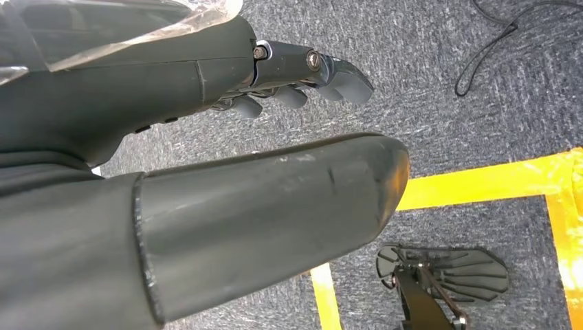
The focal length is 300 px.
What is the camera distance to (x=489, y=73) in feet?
1.630

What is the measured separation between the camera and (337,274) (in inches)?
28.02

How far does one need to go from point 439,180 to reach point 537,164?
0.148 m

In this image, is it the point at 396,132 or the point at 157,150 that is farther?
the point at 157,150

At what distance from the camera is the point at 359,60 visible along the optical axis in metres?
0.620

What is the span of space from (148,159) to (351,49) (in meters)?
0.877

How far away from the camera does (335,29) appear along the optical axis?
0.641 metres

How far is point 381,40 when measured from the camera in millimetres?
589

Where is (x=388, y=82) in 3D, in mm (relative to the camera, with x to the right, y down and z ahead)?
(192, -169, 590)

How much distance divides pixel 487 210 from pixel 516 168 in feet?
0.280

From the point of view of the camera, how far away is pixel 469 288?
538 millimetres

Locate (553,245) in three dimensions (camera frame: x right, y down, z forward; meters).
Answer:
(0.425, 0.126, 0.478)

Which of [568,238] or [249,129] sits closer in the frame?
[568,238]

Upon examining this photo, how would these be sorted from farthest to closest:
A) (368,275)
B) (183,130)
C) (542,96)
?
(183,130), (368,275), (542,96)

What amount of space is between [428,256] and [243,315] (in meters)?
0.598

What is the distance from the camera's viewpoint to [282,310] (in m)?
0.823

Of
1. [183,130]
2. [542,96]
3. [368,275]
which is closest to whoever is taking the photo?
[542,96]

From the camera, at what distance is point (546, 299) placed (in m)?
0.492

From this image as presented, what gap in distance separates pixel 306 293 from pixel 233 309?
297 mm

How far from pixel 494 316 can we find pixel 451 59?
472mm

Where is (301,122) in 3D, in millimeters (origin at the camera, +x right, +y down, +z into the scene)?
(23, -109, 726)

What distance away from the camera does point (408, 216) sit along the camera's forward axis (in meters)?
0.600

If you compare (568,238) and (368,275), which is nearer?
(568,238)
